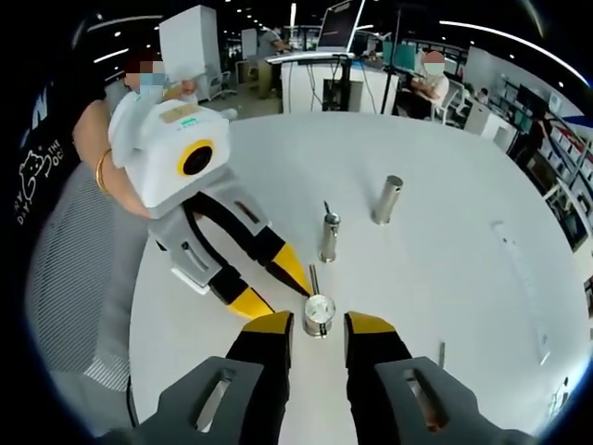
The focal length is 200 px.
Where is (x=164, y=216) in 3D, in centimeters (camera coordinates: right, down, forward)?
(-10.3, -0.7, 11.4)

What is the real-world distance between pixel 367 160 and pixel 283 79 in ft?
6.001

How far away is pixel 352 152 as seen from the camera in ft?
1.139

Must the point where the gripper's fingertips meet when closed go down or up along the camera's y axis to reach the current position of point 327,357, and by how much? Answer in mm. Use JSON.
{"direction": "down", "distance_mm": 56}

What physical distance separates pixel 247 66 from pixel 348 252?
4.460 meters

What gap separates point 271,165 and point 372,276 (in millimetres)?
237

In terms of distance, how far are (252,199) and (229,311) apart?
113 mm

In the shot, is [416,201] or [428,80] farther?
[428,80]

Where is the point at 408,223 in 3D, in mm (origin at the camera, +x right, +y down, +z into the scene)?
(135, -3, 241)

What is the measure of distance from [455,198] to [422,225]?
0.402ft

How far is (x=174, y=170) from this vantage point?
0.087m

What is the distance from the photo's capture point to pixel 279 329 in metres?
0.086

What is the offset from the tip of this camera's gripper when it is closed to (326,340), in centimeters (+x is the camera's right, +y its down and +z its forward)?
(1.3, 4.3, 3.2)

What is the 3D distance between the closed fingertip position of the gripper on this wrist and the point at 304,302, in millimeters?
57

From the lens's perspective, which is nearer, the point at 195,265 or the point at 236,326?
the point at 195,265

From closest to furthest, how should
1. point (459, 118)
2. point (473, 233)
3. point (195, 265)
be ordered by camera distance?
point (195, 265), point (473, 233), point (459, 118)

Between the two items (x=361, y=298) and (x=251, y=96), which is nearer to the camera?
(x=361, y=298)

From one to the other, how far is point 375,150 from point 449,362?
37.3 centimetres

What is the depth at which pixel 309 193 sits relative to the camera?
27.5 centimetres

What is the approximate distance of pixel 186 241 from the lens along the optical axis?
120 mm

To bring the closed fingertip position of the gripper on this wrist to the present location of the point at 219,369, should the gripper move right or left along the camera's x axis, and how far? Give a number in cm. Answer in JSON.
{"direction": "left", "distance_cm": 3.6}

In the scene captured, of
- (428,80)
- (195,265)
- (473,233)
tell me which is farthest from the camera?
(428,80)

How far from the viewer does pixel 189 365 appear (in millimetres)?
131

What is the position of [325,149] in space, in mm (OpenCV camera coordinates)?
(33, -144, 351)

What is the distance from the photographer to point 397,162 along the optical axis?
33.3 cm

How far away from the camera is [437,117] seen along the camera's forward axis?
5.568 feet

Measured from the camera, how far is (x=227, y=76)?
10.005 feet
